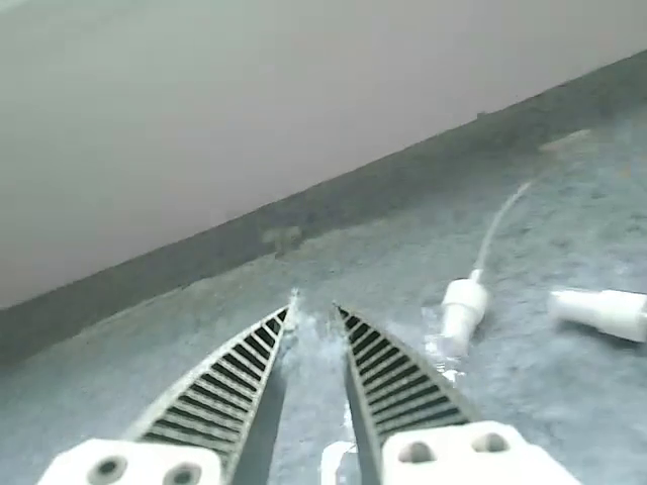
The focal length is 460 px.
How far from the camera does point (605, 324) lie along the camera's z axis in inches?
8.81

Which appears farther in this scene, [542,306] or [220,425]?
[542,306]

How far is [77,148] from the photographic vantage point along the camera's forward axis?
1.393 ft

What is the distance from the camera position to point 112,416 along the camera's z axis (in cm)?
30.6

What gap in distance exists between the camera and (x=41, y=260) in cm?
47.8

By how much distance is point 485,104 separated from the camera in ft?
1.513

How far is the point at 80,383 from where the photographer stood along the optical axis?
0.347 metres

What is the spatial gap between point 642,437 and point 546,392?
0.041 m

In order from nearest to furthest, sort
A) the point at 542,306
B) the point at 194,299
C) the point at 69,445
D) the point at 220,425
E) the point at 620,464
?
the point at 220,425
the point at 620,464
the point at 542,306
the point at 69,445
the point at 194,299

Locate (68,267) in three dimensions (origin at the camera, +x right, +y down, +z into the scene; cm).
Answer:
(-27.1, 2.7, 48.7)

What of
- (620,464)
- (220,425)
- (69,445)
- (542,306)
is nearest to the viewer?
(220,425)

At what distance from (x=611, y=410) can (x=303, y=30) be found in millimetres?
359

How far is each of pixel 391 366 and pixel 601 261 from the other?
224mm

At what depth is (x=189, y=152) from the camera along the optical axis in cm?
44.3

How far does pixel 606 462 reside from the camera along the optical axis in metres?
0.187

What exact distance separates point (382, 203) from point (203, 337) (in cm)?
18.6

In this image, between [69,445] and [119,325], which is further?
[119,325]

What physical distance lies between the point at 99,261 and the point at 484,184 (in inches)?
15.51

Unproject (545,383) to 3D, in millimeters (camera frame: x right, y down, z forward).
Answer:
(108, 69, 223)

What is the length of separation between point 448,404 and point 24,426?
35.6 cm

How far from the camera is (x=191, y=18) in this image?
383 mm

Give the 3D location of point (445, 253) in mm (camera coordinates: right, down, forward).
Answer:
(86, 8, 322)

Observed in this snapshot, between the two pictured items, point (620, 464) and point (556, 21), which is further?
point (556, 21)
